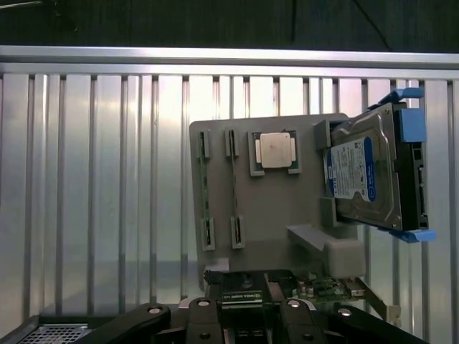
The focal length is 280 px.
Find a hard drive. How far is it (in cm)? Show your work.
Location: (374, 161)
Edges: (373, 108), (376, 225)
Size in pixels = sqrt((376 - 373)^2 + (225 - 108)^2) = 117 px
Real size ≈ 10.3 cm
Distance = focal length * real size / size in pixels = 280 * 10.3 / 117 = 24.6 cm
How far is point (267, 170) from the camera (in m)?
0.36
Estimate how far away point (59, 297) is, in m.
0.35
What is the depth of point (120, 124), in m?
0.36
